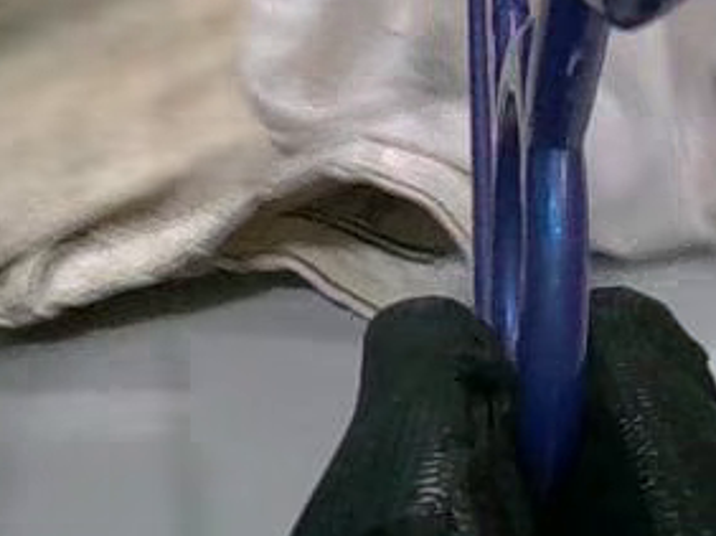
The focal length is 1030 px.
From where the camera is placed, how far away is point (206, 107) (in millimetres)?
368

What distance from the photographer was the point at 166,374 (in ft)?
1.061

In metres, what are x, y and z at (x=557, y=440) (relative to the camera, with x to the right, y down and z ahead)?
(0.014, 0.012, 0.072)

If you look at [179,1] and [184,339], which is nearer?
[184,339]

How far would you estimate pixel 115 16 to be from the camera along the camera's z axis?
0.423m

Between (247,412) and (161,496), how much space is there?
0.112 ft

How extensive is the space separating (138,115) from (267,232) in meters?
0.079

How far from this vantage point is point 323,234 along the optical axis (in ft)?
1.082

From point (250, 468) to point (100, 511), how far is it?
4.2 centimetres

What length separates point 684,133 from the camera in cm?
30.4

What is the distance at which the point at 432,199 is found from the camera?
286 mm

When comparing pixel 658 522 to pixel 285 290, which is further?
pixel 285 290

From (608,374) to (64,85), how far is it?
35.3 cm

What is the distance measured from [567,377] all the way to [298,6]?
269mm

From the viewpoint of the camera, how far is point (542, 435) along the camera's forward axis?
0.072 m

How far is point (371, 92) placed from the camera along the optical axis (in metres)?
0.314

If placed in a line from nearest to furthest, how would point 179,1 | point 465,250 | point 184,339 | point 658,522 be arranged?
1. point 658,522
2. point 465,250
3. point 184,339
4. point 179,1

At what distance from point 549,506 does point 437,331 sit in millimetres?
16

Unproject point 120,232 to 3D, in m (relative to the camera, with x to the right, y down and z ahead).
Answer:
(-0.078, -0.012, 0.343)

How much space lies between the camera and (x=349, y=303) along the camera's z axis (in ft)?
1.055

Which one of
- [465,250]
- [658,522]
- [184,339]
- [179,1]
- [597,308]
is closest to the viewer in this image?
[658,522]

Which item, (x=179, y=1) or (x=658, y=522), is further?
(x=179, y=1)

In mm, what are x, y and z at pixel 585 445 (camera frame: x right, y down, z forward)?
(16, 12, 71)
